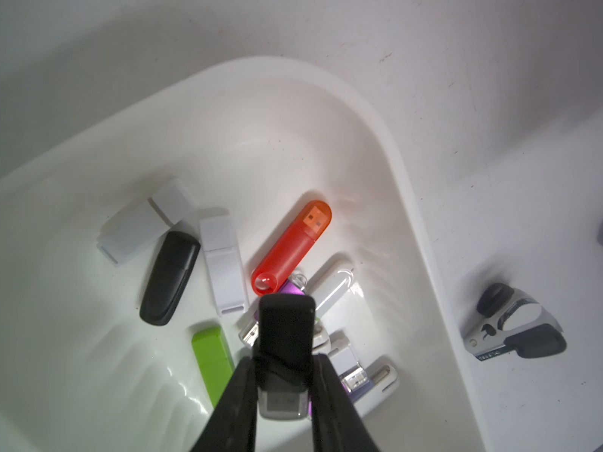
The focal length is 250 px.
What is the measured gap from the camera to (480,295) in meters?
0.194

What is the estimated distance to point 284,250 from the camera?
147 mm

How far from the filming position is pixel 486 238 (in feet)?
0.596

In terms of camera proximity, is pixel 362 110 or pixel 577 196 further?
pixel 577 196

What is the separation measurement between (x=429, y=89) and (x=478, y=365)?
199 mm

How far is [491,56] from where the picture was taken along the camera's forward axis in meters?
0.153

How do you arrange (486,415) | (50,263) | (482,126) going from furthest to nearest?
(486,415), (482,126), (50,263)

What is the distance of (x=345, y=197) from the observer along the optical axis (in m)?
0.154

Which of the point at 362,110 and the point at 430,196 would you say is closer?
the point at 362,110

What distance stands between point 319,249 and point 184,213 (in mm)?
80

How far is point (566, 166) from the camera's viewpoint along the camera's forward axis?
18.0 cm

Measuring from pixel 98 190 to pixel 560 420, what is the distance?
0.413 metres

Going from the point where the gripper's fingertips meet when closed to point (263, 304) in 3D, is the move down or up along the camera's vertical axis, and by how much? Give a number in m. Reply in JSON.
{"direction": "up", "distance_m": 0.026}

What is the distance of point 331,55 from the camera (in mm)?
136

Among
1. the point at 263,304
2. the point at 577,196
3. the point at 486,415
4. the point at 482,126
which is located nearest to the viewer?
the point at 263,304

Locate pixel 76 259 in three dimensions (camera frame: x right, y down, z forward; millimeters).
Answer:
(-124, 18, 133)

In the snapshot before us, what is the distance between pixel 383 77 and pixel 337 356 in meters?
0.162

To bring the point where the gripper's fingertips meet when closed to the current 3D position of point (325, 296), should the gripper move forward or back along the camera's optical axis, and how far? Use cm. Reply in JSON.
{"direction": "forward", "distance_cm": 6.4}

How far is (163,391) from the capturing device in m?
0.153

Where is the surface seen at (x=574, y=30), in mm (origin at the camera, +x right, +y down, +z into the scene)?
(163, -110, 160)

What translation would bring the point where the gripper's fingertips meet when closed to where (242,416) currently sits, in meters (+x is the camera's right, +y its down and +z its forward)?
(-0.010, -0.002, -0.029)

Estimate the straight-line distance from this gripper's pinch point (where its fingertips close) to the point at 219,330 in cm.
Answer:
7.4

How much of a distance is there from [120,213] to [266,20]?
0.400 ft

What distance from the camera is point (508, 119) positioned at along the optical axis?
0.539ft

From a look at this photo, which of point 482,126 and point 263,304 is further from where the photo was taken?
point 482,126

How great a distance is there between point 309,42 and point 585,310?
0.286 m

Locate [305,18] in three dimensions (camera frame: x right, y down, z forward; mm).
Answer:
(2, -100, 130)
